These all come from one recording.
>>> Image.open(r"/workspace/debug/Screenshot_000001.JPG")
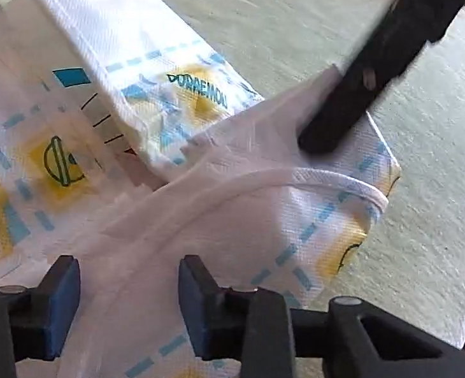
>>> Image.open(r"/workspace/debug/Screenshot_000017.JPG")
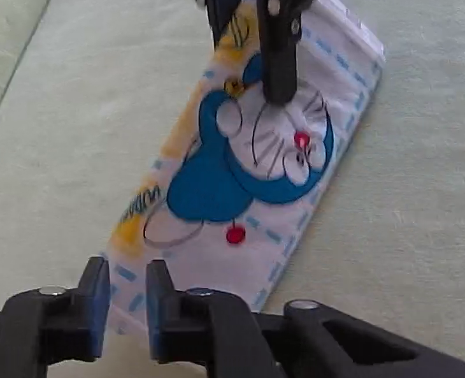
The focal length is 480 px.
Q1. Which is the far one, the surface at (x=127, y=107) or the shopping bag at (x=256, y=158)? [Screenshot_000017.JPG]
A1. the surface at (x=127, y=107)

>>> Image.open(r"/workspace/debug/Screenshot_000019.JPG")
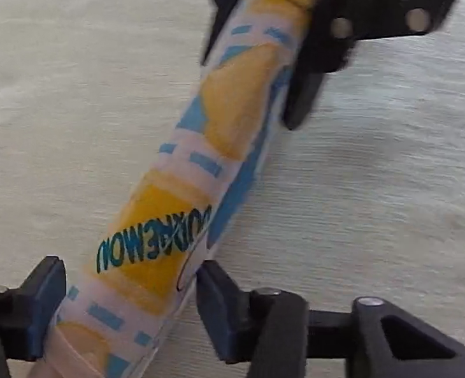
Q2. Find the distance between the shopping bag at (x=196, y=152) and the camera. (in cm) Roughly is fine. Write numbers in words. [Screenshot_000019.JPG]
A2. fifteen centimetres

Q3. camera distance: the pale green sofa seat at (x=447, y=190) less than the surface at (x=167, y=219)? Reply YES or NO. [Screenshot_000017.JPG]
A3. NO

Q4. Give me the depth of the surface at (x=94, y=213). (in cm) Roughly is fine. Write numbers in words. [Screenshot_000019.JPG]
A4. twenty-two centimetres

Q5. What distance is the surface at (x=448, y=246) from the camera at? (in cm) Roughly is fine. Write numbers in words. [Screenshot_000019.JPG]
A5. twenty centimetres

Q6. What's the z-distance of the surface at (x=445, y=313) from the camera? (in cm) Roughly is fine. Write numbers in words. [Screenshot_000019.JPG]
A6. eighteen centimetres

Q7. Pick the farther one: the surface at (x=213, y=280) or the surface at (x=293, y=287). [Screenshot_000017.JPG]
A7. the surface at (x=293, y=287)

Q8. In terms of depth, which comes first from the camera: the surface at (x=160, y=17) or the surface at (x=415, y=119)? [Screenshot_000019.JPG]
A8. the surface at (x=415, y=119)

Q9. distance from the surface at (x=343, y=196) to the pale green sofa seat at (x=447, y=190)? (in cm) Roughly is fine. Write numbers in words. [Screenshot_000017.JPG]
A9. six centimetres

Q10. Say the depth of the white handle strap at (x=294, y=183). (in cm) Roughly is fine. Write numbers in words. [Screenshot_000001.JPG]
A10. nineteen centimetres

